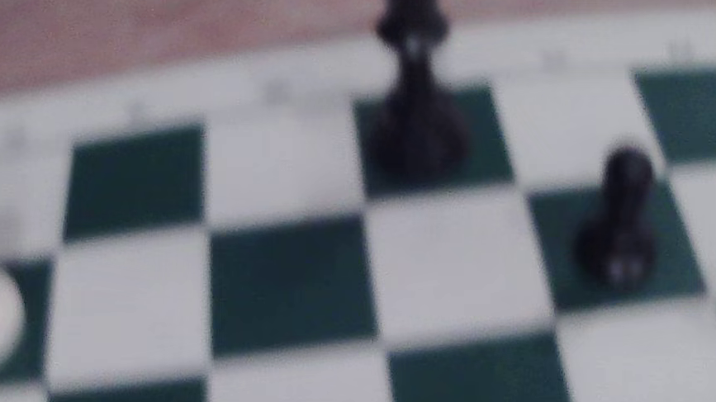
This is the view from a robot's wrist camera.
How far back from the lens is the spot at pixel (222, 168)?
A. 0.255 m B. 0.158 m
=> A. 0.255 m
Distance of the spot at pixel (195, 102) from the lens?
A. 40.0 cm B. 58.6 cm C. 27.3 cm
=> C. 27.3 cm
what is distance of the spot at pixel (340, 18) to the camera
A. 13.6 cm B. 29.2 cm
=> B. 29.2 cm
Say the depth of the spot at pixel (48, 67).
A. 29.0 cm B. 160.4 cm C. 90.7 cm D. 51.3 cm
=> A. 29.0 cm
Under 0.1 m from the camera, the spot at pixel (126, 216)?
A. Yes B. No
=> B. No
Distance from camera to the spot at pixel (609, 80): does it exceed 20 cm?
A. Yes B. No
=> A. Yes
